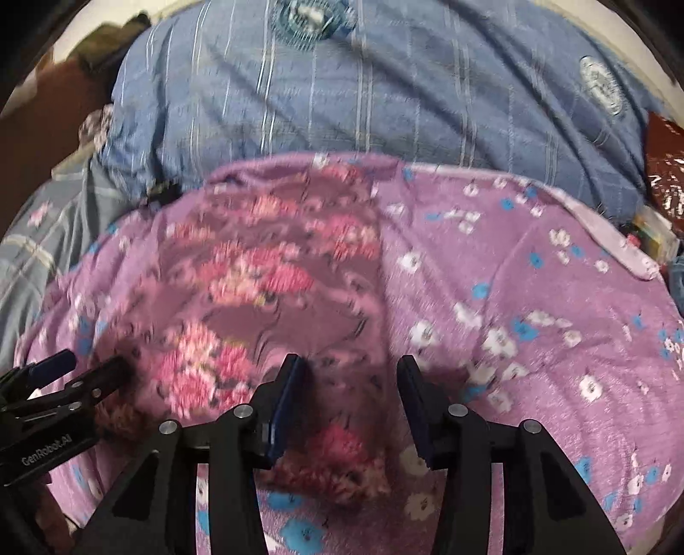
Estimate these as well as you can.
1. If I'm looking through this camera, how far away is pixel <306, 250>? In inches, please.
7.0 inches
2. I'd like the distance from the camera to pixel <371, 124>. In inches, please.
12.3 inches
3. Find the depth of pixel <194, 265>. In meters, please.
0.163 meters
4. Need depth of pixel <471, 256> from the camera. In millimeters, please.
235 millimeters
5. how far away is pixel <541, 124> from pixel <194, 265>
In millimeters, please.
480 millimeters
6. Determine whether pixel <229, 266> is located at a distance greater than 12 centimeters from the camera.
Yes
